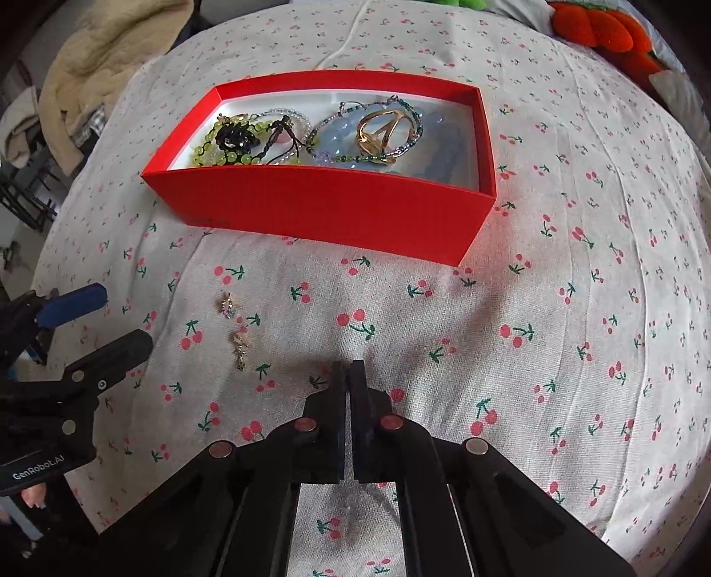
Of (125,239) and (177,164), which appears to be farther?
(125,239)

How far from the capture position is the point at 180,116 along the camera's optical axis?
0.22 metres

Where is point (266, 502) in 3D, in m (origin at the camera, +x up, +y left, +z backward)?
(-0.046, 0.019, -0.048)

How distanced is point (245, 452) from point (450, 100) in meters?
0.19

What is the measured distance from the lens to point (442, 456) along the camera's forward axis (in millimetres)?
66

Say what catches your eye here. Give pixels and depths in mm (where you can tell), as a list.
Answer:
- open red box [319,203]: 114 mm
- orange plush toy [596,31]
- beige quilted blanket [98,58]
- pale blue bracelet [337,138]
- gold ring [377,129]

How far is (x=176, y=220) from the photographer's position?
0.17m

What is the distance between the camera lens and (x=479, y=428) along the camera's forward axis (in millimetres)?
103

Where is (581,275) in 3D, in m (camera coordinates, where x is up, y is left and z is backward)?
(0.014, -0.136, -0.115)

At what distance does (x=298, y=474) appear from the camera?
0.06m

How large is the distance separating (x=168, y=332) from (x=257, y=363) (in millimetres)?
64

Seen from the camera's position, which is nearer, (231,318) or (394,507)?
(394,507)

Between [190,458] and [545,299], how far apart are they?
8.03 inches

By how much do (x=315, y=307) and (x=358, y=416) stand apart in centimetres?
6.6

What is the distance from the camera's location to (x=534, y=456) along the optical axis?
9.2cm

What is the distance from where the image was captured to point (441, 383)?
11.3 cm

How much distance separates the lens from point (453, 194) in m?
0.09

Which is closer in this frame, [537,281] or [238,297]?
[537,281]
